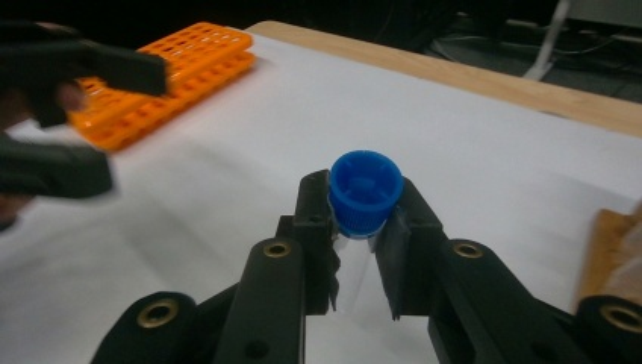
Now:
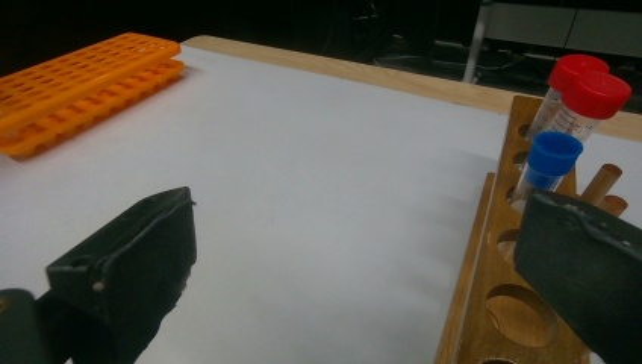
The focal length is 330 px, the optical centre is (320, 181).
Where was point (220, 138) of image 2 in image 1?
[294, 142]
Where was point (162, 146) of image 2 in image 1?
[238, 146]
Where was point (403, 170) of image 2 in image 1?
[495, 194]
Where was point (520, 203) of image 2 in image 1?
out of view
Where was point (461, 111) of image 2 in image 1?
[560, 125]
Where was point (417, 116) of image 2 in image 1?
[508, 128]
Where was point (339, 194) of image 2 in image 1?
hidden
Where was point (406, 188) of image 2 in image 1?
[499, 217]
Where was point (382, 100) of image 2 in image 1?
[466, 107]
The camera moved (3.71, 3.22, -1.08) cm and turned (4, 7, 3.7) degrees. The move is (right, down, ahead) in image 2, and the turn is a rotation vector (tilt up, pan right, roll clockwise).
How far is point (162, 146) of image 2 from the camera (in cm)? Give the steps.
Same point in image 1: (238, 146)
Lens distortion: small
With the camera's turn undone = (238, 146) rotated by (-4, -7, -3.7) degrees = (193, 175)
Parallax in x = 193 - 162 = 31 px
Pixels from centre = 193 - 320 = -127 px
Depth = (focal length × move right - pixels from centre × move ahead) / parallax = (330 × 3.71 - (-127) × (-1.08)) / 31 = (1224.3 - 137.16) / 31 = 1087.14 / 31 = 35.1 cm
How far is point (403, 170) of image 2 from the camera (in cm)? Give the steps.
Same point in image 1: (495, 194)
Lens distortion: small
With the camera's turn undone = (495, 194) rotated by (-4, -7, -3.7) degrees = (448, 206)
Parallax in x = 448 - 403 = 45 px
Pixels from centre = 448 - 320 = 128 px
Depth = (focal length × move right - pixels from centre × move ahead) / parallax = (330 × 3.71 - 128 × (-1.08)) / 45 = (1224.3 - (-138.24)) / 45 = 1362.54 / 45 = 30.3 cm
